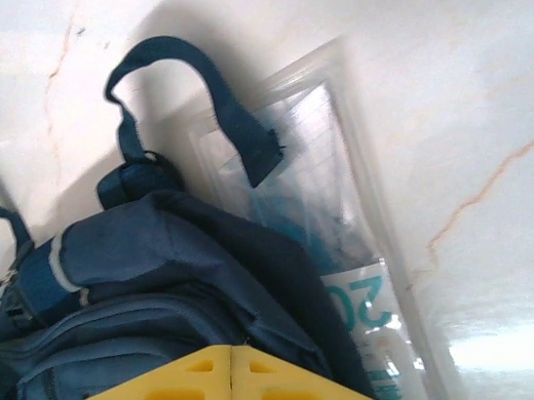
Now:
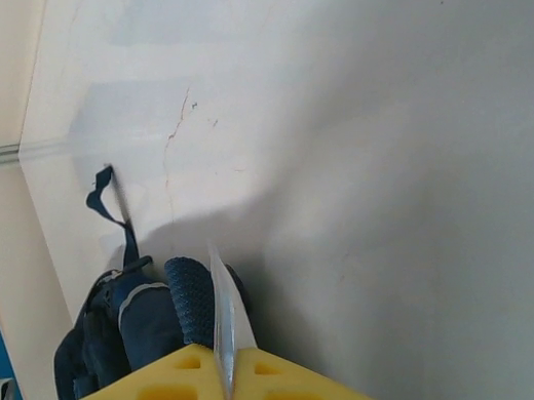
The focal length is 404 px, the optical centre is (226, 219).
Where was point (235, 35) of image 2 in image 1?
out of view
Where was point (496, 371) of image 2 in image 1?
[396, 200]
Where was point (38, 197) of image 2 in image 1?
out of view
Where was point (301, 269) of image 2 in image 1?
[213, 172]
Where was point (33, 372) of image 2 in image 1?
out of view
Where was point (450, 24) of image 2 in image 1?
out of view
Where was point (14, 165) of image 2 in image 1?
out of view
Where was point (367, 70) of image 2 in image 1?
out of view
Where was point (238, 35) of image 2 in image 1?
out of view
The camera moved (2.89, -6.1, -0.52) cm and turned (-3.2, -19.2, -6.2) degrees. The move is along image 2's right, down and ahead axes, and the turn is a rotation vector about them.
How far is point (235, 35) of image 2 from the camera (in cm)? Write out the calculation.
In image 1: out of view, so can't triangulate
Depth by eye ≈ 20.9 cm
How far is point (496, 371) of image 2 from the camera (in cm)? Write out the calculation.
In image 1: (396, 200)
Lens distortion: small
Corrected for the turn = (396, 200) rotated by (3.2, 19.2, 6.2) degrees = (594, 201)
Parallax in y = 201 − 371 = -170 px
Pixels from centre = 201 − 219 = -18 px
Depth = (focal length × move down − pixels from centre × move ahead) ÷ parallax = (404 × (-6.1) − (-18) × (-0.52)) ÷ (-170) = (-2464.4 − 9.36) ÷ (-170) = -2473.76 ÷ (-170) = 14.6 cm
